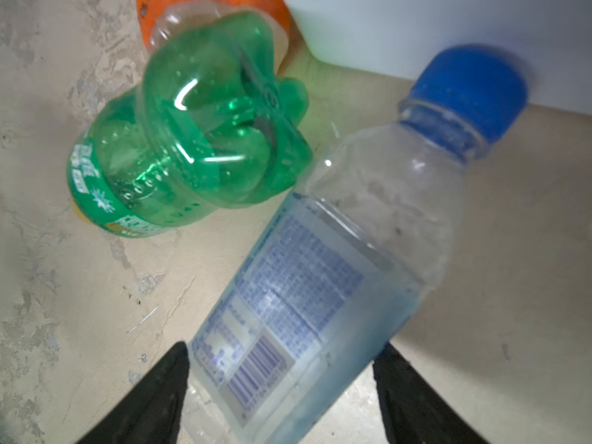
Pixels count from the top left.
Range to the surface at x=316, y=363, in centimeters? About 7.8 cm
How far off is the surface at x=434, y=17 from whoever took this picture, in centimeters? About 7.7 cm
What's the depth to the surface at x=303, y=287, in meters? About 0.080 m
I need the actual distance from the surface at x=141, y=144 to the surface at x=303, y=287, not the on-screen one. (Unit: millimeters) About 71 mm
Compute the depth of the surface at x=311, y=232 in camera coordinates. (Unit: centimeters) About 7.9 cm
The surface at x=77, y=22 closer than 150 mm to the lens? No
